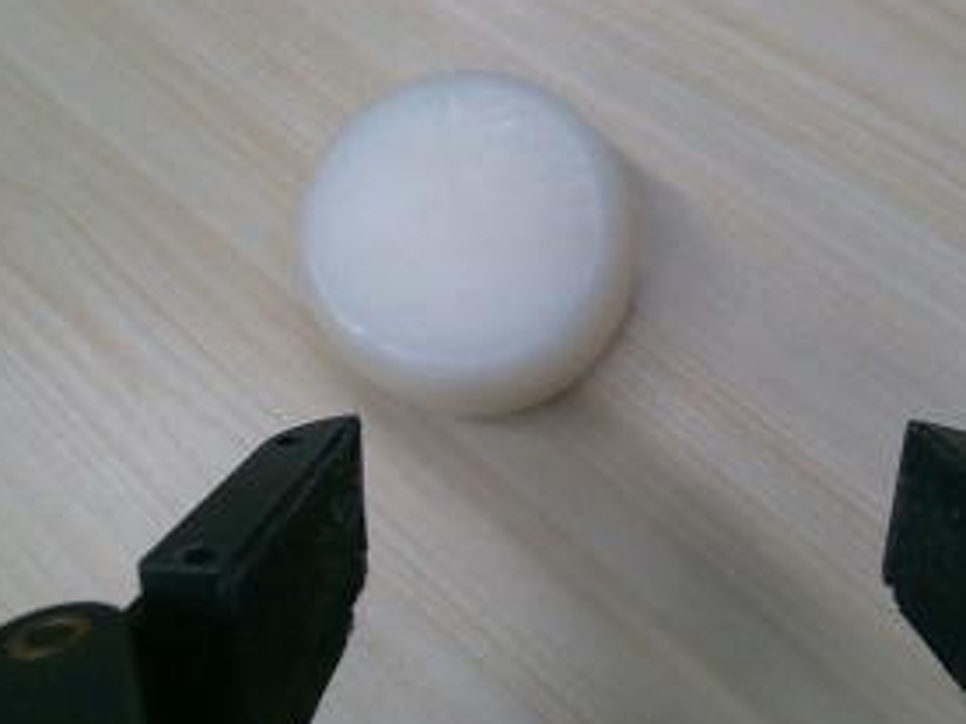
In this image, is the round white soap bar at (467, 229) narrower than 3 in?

Yep

